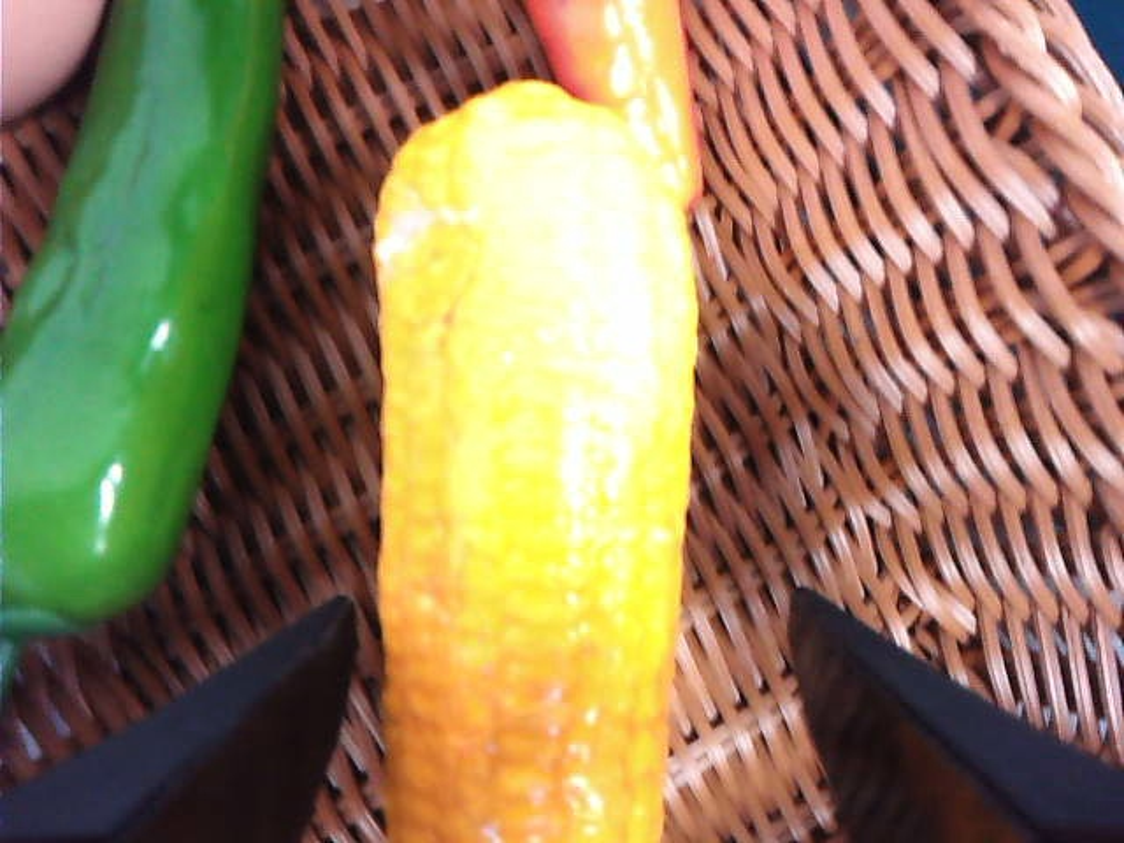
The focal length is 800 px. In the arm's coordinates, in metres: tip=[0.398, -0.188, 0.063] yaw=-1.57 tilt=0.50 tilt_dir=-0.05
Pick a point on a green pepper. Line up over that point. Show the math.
Green pepper: at (122, 352)
Going straight down, the gripper lands at: (581, 614)
Error right in the image ≈ -0.067 m
Error up in the image ≈ 0.039 m
Image right, in the arm's axes = (cos(yaw), sin(yaw)) = (cos(-1.57), sin(-1.57)) = (0.001, -1.000)
Image up, in the arm's axes = (-sin(yaw), cos(yaw)) = (1.000, 0.001)
Move = error right × image right + error up × image up = -0.067 × (0.001, -1.000) + 0.039 × (1.000, 0.001) = (0.039, 0.067) m
New position = tip + move = (0.398, -0.188) + (0.039, 0.067) = (0.437, -0.121) m
Length of the move = √(0.039² + 0.067²) = 0.078 m
Lined up to begin with (within 0.02 m)? 0.078 ≥ 0.02, so no
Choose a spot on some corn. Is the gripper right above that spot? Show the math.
Corn: at (536, 476)
Going straight down, the gripper lands at: (581, 614)
Error right in the image ≈ -0.006 m
Error up in the image ≈ 0.020 m
Image right, in the arm's axes = (cos(yaw), sin(yaw)) = (cos(-1.57), sin(-1.57)) = (0.001, -1.000)
Image up, in the arm's axes = (-sin(yaw), cos(yaw)) = (1.000, 0.001)
Move = error right × image right + error up × image up = -0.006 × (0.001, -1.000) + 0.020 × (1.000, 0.001) = (0.020, 0.006) m
New position = tip + move = (0.398, -0.188) + (0.020, 0.006) = (0.418, -0.182) m
Length of the move = √(0.020² + 0.006²) = 0.021 m
Lined up (within 0.02 m)? 0.021 ≥ 0.02, so no
